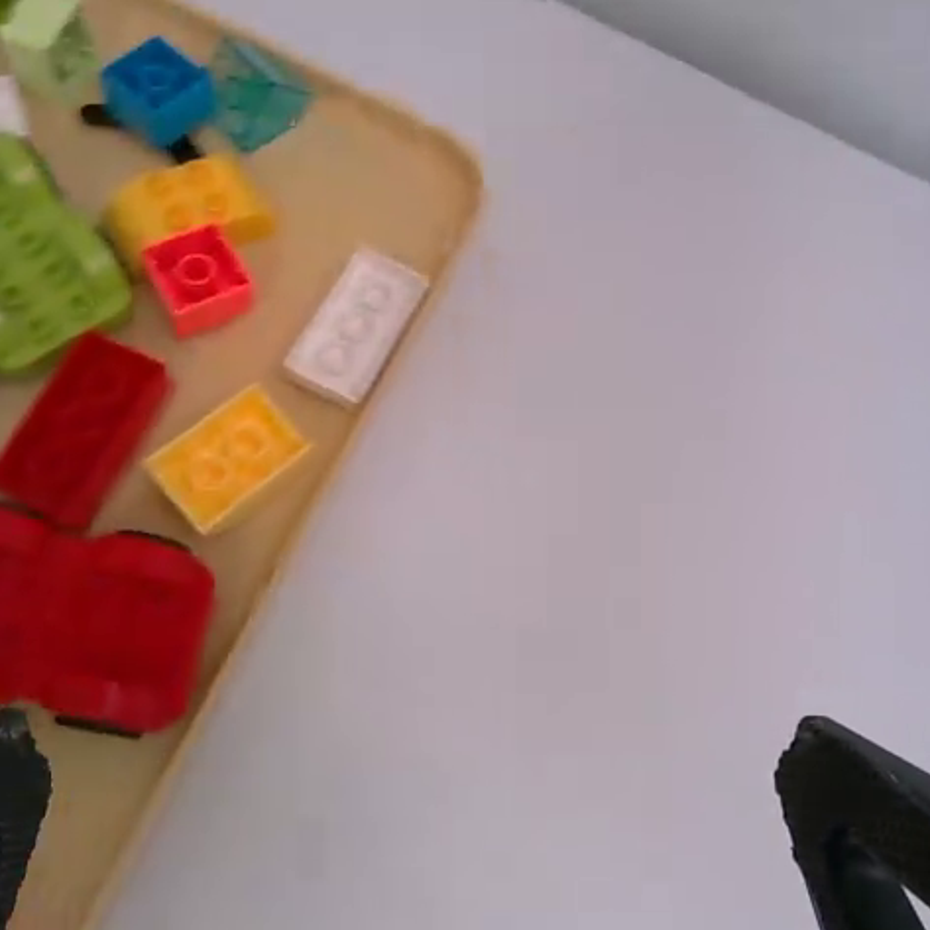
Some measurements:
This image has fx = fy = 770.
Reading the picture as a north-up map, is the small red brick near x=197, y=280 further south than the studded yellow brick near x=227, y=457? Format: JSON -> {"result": "no"}
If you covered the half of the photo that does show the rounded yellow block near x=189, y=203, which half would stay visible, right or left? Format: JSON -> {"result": "right"}
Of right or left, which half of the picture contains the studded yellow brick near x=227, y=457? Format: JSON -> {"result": "left"}
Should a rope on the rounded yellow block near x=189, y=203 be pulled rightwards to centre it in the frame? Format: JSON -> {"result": "yes"}
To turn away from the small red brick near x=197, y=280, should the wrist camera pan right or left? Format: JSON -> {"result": "right"}
